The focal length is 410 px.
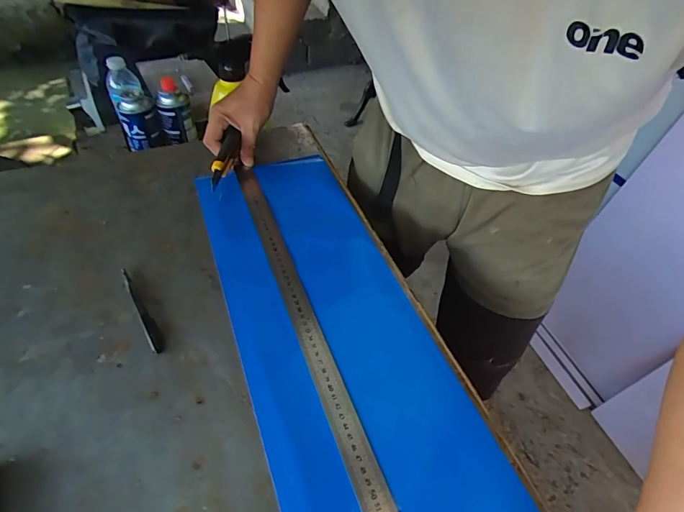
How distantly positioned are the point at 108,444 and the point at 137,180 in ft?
1.24

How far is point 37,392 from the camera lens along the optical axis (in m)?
0.39

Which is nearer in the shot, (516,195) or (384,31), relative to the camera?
(384,31)

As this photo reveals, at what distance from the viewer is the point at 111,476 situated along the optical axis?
348mm

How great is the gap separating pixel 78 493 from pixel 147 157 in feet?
1.60

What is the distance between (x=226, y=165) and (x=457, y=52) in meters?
0.40

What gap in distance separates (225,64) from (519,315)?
66.5cm

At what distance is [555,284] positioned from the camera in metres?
0.57

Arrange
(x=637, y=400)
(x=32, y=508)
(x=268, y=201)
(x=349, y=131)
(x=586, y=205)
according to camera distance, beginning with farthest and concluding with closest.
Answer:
(x=349, y=131) > (x=637, y=400) > (x=268, y=201) > (x=586, y=205) > (x=32, y=508)

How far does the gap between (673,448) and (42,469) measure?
18.99 inches

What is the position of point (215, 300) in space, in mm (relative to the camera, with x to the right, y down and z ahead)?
(-145, 51, 469)

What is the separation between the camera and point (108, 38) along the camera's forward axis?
104.8 cm

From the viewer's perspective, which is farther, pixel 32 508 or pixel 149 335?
pixel 149 335

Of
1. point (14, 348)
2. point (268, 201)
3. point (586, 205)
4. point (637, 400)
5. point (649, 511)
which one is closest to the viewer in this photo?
point (649, 511)

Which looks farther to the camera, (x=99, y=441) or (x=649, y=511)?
(x=99, y=441)

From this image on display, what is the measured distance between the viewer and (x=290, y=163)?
663mm

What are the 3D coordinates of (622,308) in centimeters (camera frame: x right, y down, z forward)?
(79.7, 15.0, 116.4)

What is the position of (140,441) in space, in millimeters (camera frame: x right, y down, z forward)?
(-181, 166, 367)

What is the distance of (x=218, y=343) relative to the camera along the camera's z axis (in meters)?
0.43

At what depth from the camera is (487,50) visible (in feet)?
0.89

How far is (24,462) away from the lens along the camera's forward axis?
13.64 inches

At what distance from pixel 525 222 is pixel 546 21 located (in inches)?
12.78

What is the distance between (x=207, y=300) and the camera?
46.9cm
